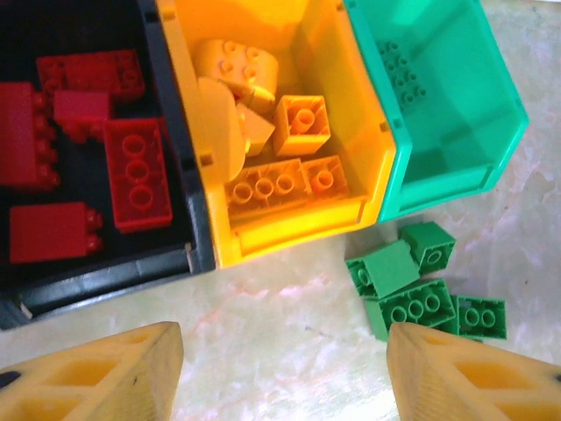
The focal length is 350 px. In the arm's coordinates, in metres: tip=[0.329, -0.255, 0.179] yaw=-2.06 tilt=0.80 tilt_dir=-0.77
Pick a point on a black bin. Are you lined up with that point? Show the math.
Black bin: at (96, 286)
Spot straight below the gripper: (223, 305)
Error right in the picture ≈ -0.076 m
Error up in the picture ≈ 0.009 m
Picture right, in the arm's axes = (cos(yaw), sin(yaw)) = (cos(-2.06), sin(-2.06)) = (-0.470, -0.883)
Picture up, in the arm's axes = (-sin(yaw), cos(yaw)) = (0.883, -0.470)
Move = error right × picture right + error up × picture up = -0.076 × (-0.470, -0.883) + 0.009 × (0.883, -0.470) = (0.044, 0.063) m
Target = tip + move = (0.329, -0.255) + (0.044, 0.063) = (0.373, -0.192) m
Length of the move = √(0.044² + 0.063²) = 0.077 m
Lined up (within 0.02 m)? 0.077 ≥ 0.02, so no
